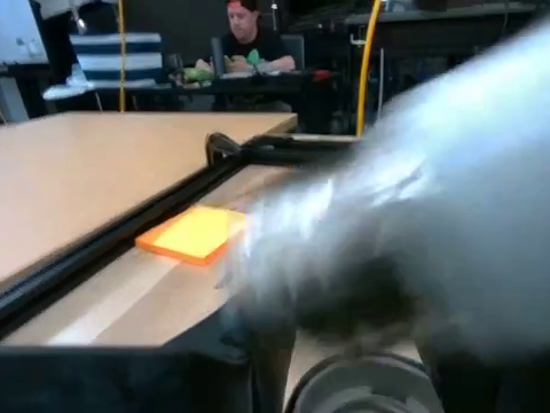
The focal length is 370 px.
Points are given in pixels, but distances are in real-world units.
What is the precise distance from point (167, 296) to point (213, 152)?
30.4 centimetres

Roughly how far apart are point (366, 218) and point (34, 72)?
13.390ft

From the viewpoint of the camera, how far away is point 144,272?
11.20 inches

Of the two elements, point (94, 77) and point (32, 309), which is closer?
point (32, 309)

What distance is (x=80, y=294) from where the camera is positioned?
10.42 inches

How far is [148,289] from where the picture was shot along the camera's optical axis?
0.264 meters

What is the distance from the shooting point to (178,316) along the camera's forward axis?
0.235 meters

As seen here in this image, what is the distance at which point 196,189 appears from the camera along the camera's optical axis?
0.407m

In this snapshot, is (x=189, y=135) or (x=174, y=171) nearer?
(x=174, y=171)

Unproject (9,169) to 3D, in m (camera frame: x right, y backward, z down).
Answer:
(-0.400, -0.590, -0.056)

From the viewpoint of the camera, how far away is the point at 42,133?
0.845 metres

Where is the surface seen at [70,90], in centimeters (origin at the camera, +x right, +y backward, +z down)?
(-110.6, -209.7, -63.1)

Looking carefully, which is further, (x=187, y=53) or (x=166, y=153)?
(x=187, y=53)

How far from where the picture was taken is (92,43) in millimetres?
1959

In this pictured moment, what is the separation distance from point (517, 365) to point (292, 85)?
1.746m

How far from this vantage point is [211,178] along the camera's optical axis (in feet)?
1.448

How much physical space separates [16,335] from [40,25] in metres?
3.770

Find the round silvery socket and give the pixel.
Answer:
(360,388)
